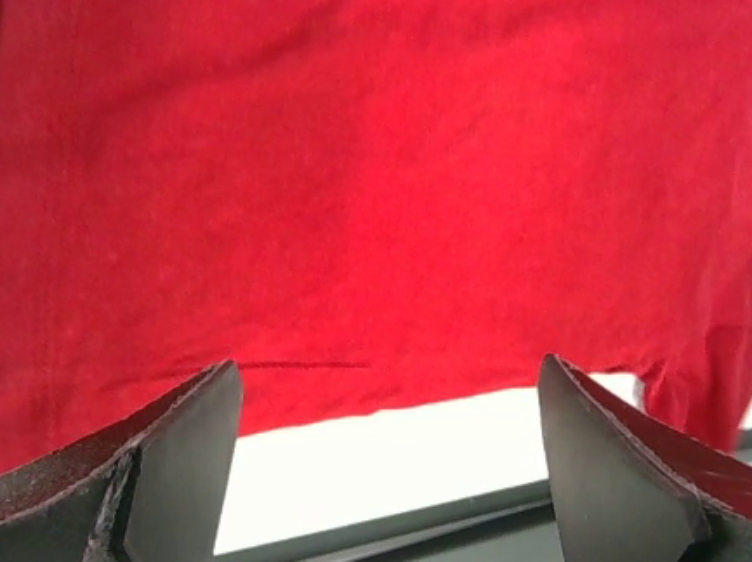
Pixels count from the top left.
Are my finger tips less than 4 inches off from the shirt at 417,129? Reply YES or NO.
NO
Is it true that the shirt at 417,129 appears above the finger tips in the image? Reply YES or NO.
YES
